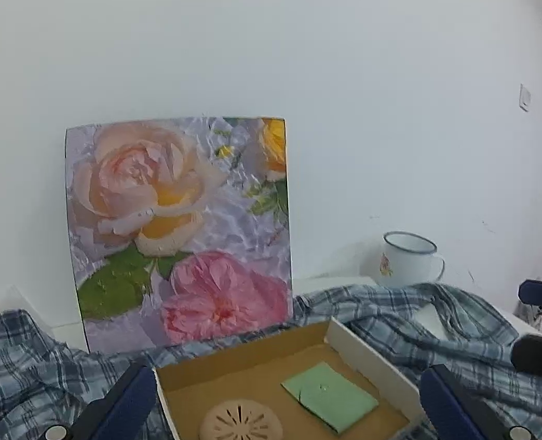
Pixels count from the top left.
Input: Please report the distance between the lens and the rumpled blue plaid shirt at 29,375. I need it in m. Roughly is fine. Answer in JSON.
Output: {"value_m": 0.25}
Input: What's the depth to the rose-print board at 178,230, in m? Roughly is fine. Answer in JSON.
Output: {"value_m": 0.39}
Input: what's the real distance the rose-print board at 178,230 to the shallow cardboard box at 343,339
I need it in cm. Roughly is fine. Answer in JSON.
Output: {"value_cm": 25}
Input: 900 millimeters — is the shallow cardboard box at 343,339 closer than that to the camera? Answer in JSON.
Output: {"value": true}
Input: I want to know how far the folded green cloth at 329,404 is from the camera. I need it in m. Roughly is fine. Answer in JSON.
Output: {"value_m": 0.30}
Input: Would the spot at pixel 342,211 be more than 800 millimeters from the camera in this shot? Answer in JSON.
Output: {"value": false}
